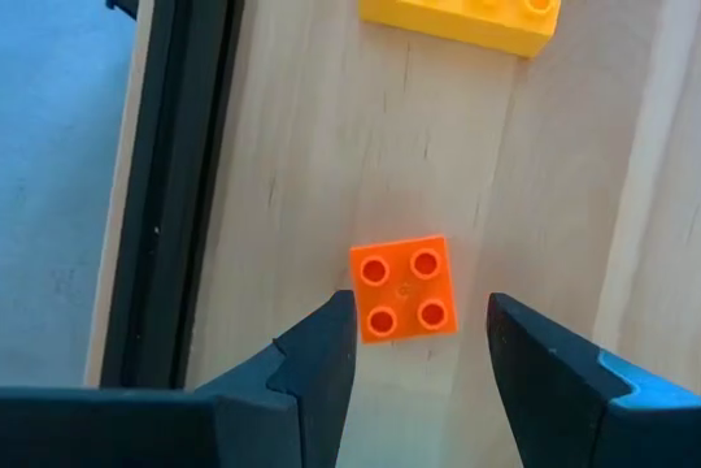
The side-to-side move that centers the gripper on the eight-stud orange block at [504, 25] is 2.8 centimeters right.
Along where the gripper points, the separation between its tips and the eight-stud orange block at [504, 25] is 5.4 centimeters.
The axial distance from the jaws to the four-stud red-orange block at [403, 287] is 2.8 centimeters.
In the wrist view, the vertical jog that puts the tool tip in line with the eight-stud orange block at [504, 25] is 7.4 centimeters up.
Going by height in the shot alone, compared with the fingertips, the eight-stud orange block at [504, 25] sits higher.
